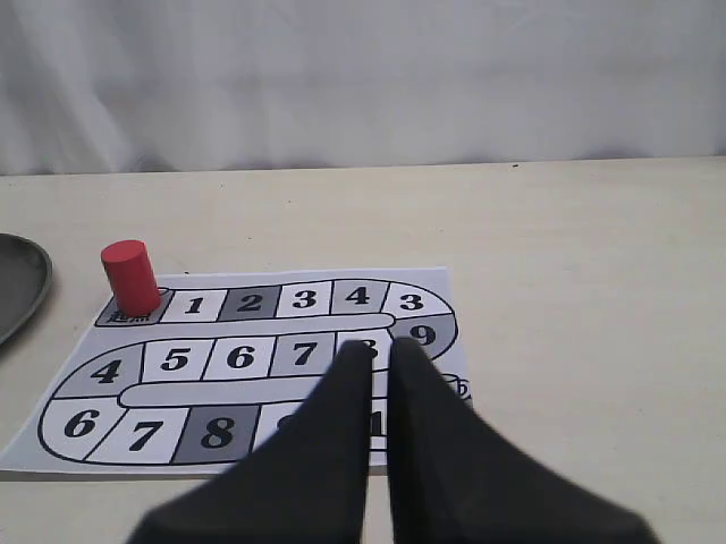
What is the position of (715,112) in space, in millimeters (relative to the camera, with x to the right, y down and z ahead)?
(421, -164, 673)

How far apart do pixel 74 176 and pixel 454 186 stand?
0.486 m

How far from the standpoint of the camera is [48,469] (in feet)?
1.120

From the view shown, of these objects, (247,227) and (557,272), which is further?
(247,227)

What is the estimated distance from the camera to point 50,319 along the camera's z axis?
1.538ft

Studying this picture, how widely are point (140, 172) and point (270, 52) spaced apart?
9.47 inches

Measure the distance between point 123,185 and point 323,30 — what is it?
1.015ft

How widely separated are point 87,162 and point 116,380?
1.408 ft

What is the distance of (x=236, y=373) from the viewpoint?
0.402m

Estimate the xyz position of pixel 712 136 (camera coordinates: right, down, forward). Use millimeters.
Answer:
(429, -139, 689)

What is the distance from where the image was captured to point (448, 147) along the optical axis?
0.706 metres

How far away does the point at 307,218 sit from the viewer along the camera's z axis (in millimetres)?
598

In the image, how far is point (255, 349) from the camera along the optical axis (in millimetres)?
422

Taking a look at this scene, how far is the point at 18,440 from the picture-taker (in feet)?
1.186

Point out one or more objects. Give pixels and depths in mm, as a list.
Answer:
- board (248, 362): 411 mm

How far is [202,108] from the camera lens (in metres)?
0.688

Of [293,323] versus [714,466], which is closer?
[714,466]

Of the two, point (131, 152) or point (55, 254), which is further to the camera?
point (131, 152)
